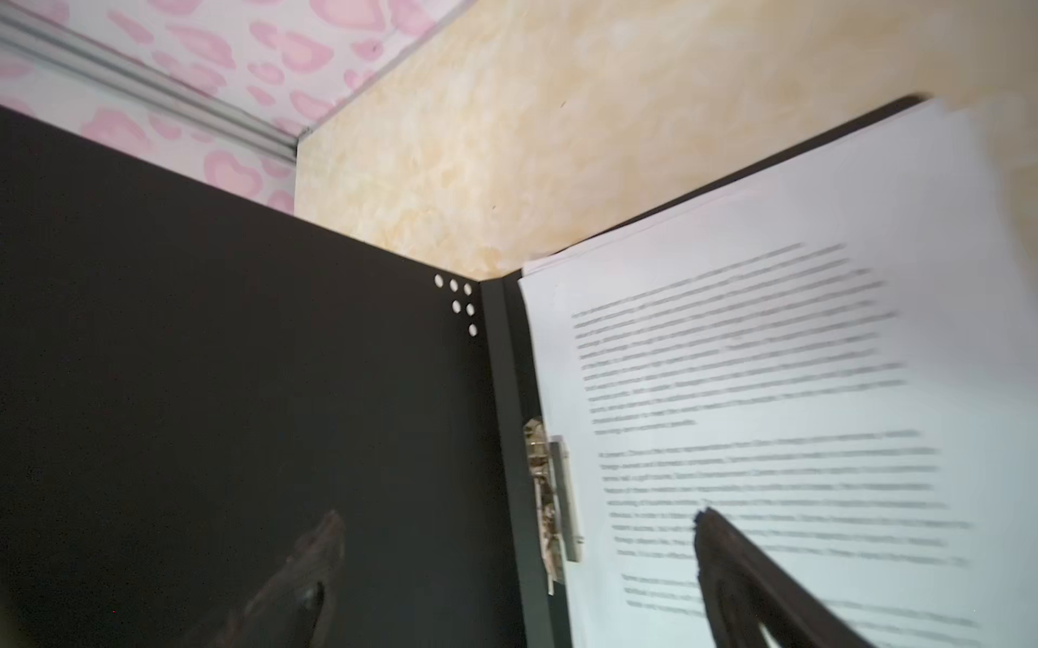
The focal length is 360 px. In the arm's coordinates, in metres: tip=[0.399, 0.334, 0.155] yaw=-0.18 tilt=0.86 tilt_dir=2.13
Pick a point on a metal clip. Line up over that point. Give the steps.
Metal clip: pixel (547, 502)
Spot straight below the gripper: (665, 446)
Offset right in the image ≈ -0.078 m
Offset up in the image ≈ -0.043 m
Image right, in the arm's axes = (cos(yaw), sin(yaw)) = (cos(-0.18), sin(-0.18)) = (0.984, -0.179)
Image up, in the arm's axes = (-sin(yaw), cos(yaw)) = (0.179, 0.984)
Move = offset right * image right + offset up * image up = -0.078 * (0.984, -0.179) + (-0.043) * (0.179, 0.984) = (-0.084, -0.028) m
Target = tip + move = (0.399, 0.334) + (-0.084, -0.028) = (0.315, 0.306) m
Distance to move = sqrt((-0.084)^2 + (-0.028)^2) = 0.089 m
Lined up before the move (within 0.02 m)? 0.089 >= 0.02, so no
